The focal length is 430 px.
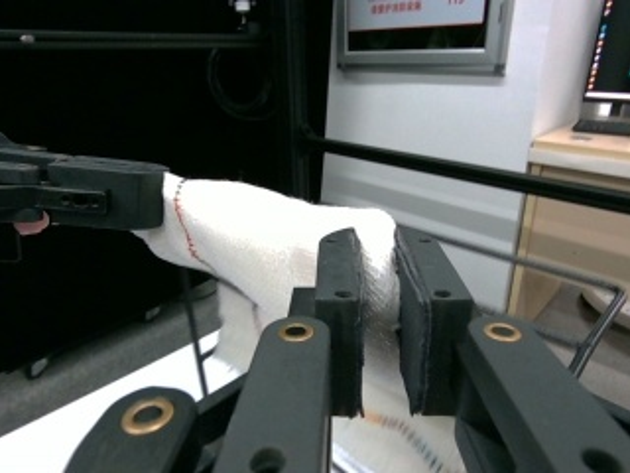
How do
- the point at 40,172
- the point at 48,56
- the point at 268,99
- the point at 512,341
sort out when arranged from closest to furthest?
the point at 512,341 < the point at 40,172 < the point at 48,56 < the point at 268,99

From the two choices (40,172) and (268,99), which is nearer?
(40,172)

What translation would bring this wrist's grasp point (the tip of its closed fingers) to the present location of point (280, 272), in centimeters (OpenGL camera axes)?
(-2.5, -0.4, -1.7)

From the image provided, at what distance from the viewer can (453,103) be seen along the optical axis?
1.316m

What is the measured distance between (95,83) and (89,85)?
0.64 inches

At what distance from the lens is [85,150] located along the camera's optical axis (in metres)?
1.194

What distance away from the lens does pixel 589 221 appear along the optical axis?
118.8 cm

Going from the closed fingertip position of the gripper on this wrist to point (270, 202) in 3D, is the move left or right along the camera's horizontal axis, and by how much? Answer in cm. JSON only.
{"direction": "left", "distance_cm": 3.1}

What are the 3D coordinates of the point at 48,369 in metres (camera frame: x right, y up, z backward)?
(-0.905, -0.453, -1.497)

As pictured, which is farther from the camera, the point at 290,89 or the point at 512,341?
the point at 290,89

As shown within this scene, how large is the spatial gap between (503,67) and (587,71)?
0.452 m

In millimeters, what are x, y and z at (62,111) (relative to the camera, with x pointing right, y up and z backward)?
(-648, 322, -1130)

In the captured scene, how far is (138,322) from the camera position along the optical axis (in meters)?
1.737

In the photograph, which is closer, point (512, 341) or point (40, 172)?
point (512, 341)

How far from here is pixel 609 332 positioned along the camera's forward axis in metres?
1.545

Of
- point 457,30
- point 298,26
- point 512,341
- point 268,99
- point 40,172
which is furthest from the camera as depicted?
point 268,99

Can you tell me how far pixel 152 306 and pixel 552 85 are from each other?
1566 mm

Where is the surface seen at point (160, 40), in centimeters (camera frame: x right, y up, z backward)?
(-40.3, 51.4, -114.0)

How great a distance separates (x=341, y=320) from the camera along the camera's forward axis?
0.075 meters

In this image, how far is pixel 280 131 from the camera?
4.745 feet

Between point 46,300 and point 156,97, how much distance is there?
736 mm

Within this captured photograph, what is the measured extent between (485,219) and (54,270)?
139.2cm

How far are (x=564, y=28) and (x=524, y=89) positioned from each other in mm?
205

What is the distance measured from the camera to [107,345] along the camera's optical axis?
160.8cm

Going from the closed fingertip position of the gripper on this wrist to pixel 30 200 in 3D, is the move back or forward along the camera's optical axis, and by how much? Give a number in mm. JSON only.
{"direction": "forward", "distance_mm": 48}

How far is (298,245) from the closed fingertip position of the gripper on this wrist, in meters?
0.024

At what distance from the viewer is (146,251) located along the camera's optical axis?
159.4 cm
